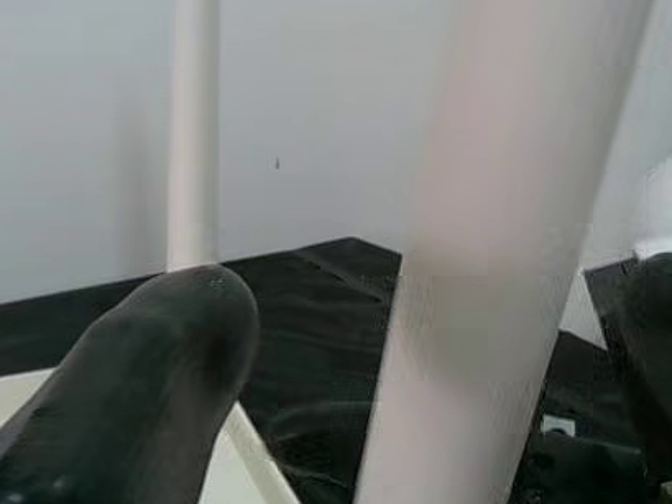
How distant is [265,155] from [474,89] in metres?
0.59

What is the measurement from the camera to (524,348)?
0.11m

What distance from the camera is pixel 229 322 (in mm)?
88

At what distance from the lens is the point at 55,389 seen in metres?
0.07

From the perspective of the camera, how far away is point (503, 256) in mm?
101

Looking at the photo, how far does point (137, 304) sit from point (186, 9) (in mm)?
308

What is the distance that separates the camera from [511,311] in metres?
0.10

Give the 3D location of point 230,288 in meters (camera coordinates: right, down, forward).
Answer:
(-0.014, 0.005, 0.093)

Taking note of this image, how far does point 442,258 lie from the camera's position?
105mm

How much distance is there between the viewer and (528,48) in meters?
0.09

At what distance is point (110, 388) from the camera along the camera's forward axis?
6.7cm

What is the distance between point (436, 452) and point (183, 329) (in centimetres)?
5.8

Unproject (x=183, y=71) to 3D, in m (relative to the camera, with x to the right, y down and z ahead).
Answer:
(-0.082, -0.098, 0.369)

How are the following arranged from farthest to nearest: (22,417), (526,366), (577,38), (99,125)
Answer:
1. (99,125)
2. (526,366)
3. (577,38)
4. (22,417)

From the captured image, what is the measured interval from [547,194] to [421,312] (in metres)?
0.03

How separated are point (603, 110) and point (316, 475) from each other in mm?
340

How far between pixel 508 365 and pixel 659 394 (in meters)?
0.03

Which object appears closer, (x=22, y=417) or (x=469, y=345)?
(x=22, y=417)

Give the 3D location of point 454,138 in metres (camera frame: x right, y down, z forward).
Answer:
(0.018, -0.017, 0.100)

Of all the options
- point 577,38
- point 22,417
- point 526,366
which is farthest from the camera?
point 526,366

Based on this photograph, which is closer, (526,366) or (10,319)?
(526,366)

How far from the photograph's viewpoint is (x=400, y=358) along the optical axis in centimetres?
11.6

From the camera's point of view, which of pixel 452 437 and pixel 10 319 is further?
pixel 10 319
